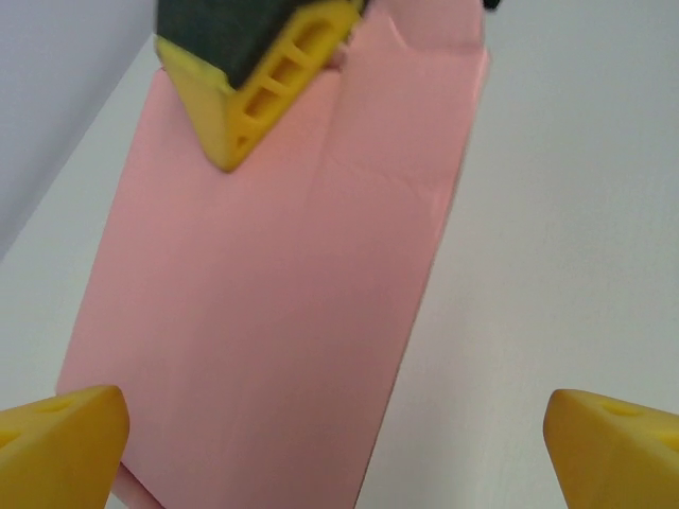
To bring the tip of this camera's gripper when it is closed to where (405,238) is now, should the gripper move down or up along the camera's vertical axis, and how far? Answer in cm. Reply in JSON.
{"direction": "up", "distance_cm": 3.9}

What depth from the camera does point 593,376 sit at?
0.665 feet

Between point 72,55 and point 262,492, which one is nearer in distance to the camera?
point 262,492

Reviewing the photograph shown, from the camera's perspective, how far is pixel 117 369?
0.508ft

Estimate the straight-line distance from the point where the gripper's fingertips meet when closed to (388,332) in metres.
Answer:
0.020

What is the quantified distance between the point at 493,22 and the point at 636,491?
36.6 cm

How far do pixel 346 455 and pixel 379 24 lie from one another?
4.38 inches

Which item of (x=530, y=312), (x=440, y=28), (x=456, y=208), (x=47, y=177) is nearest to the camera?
(x=440, y=28)

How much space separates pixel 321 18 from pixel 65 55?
57.8cm

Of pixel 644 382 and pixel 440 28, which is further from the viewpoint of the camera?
pixel 644 382

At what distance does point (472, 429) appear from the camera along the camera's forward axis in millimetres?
212

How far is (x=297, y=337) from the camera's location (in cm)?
11.4

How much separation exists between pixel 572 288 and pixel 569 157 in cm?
9.1

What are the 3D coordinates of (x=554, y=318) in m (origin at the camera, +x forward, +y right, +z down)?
(0.221, 0.117, 0.034)

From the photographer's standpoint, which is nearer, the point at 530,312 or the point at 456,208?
the point at 530,312

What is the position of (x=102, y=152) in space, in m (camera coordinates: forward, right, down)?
(0.474, -0.268, -0.118)

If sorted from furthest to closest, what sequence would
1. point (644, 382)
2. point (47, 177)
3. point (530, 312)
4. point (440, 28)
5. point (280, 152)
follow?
point (47, 177)
point (530, 312)
point (644, 382)
point (280, 152)
point (440, 28)

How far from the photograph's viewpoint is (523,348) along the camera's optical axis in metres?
0.220

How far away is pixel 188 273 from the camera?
0.142 meters

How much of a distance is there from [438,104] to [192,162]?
9.1 centimetres

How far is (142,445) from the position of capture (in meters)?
0.140

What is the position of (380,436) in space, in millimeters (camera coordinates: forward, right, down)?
(225, 24, 99)

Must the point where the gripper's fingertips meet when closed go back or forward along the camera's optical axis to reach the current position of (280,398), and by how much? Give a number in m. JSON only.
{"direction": "forward", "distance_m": 0.020}

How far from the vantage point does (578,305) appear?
0.220 metres

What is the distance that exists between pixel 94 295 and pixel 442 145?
15.1cm

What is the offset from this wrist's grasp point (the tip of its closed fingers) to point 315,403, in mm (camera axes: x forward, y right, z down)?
(14, -7, 4)

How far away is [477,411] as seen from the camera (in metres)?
0.214
